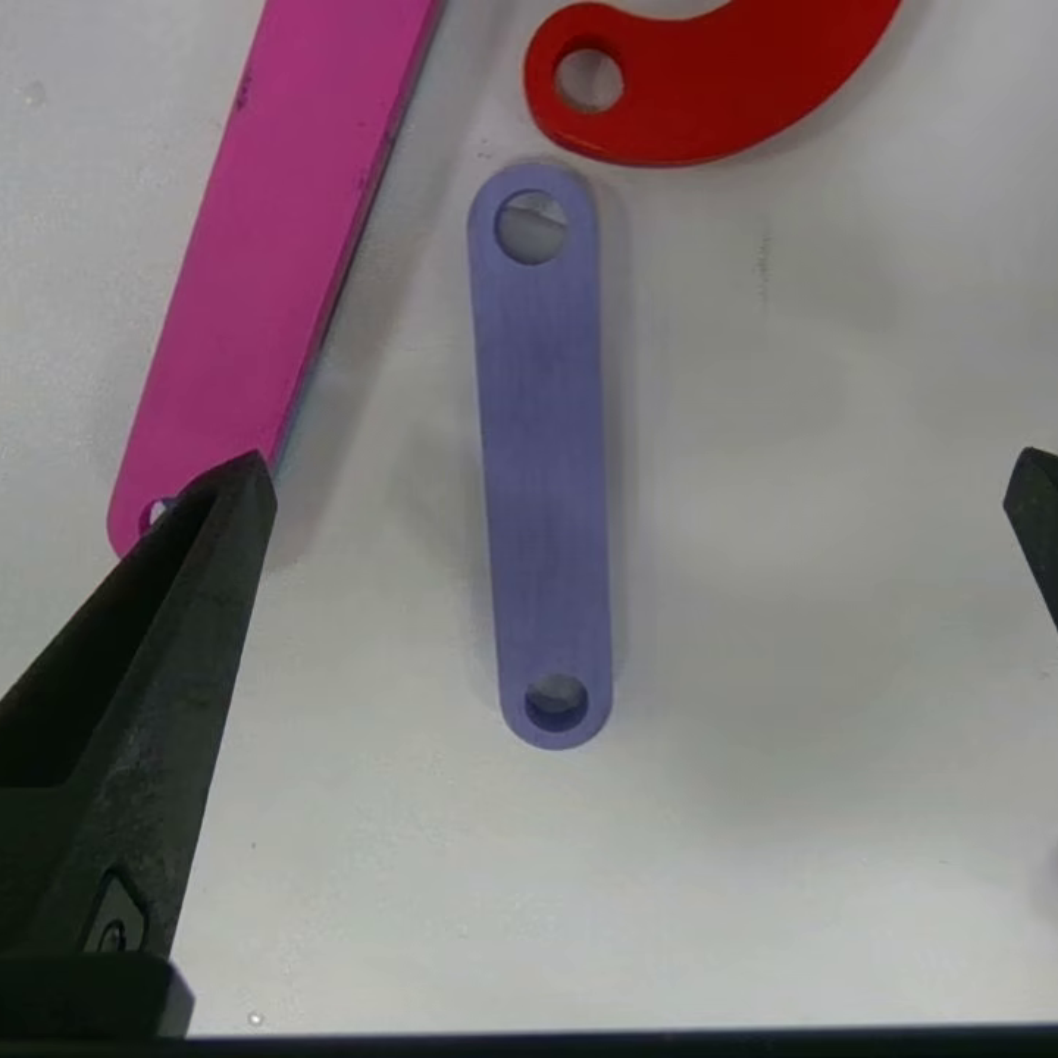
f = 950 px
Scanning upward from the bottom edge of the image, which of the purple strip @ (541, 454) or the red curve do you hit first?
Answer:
The purple strip.
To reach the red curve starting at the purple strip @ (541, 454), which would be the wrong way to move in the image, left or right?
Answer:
Left.
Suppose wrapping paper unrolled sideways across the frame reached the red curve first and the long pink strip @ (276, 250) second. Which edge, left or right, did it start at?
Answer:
Right.
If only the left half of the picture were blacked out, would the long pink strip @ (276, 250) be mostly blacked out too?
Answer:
Yes.
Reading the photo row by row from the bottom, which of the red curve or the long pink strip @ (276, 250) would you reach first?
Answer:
The long pink strip.
